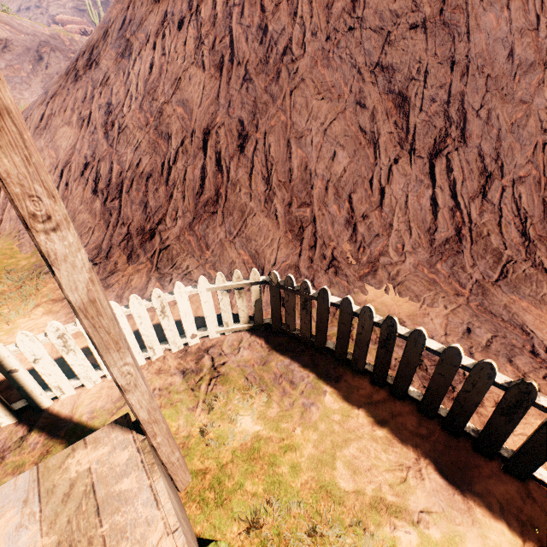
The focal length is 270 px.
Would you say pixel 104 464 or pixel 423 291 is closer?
pixel 104 464

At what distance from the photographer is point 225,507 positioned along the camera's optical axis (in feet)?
7.34

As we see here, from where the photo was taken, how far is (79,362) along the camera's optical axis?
3.06 m

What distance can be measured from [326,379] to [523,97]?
560 centimetres

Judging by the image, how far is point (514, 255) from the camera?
429 cm

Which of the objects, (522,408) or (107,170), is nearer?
(522,408)

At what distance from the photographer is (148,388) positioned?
1784 mm

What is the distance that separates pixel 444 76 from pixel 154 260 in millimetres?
6079

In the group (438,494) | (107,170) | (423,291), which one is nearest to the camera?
(438,494)

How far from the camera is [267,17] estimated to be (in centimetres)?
532

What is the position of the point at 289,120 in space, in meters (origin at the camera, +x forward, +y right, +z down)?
(5.08, 0.29, -2.85)

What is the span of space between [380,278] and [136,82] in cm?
738

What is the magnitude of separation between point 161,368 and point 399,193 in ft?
15.1

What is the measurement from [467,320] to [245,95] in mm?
5490

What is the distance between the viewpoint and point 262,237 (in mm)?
4977

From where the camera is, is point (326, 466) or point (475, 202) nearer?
point (326, 466)

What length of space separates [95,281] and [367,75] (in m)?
5.63

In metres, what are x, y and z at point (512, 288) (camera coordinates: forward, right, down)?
(4.07, 3.55, 0.22)

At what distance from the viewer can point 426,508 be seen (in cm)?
217

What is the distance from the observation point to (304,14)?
510cm

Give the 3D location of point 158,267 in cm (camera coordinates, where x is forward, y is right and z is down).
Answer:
(512, -215, -10)

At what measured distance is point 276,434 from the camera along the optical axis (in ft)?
8.90

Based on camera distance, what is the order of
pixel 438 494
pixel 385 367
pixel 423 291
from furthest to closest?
pixel 423 291, pixel 385 367, pixel 438 494
